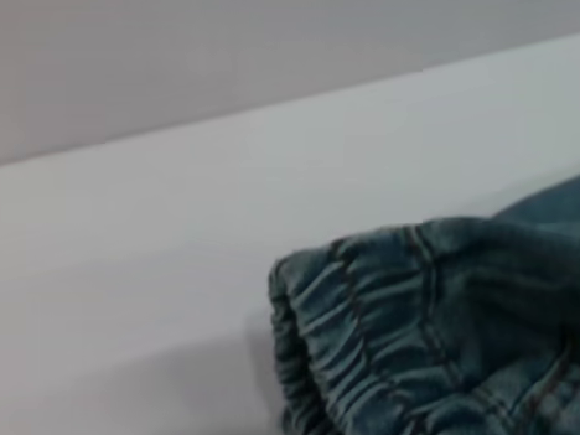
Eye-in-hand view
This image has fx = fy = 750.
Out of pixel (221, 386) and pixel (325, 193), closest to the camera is pixel (221, 386).
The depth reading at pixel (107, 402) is 11.0 inches.
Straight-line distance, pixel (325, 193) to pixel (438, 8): 4.2 inches.
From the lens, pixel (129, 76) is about 13.1 inches away.
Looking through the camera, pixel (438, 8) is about 14.3 inches away.
